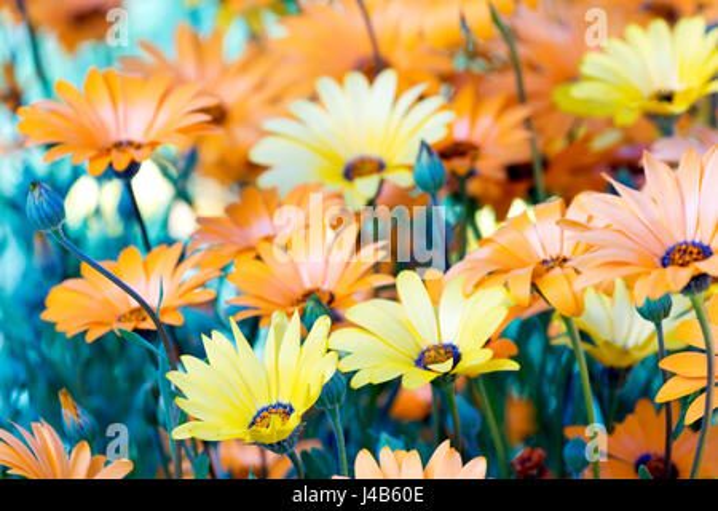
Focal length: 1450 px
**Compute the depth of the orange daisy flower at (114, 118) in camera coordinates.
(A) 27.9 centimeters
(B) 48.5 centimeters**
B

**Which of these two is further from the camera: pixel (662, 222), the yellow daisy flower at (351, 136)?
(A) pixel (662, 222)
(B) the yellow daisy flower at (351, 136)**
B

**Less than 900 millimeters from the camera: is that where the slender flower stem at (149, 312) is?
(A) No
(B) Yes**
B

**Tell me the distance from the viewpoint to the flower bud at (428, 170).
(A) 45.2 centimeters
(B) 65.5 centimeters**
A

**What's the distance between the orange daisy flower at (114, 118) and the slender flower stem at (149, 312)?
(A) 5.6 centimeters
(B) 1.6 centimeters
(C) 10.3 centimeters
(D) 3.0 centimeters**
C

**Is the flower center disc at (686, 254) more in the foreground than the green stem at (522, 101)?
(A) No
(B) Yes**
B

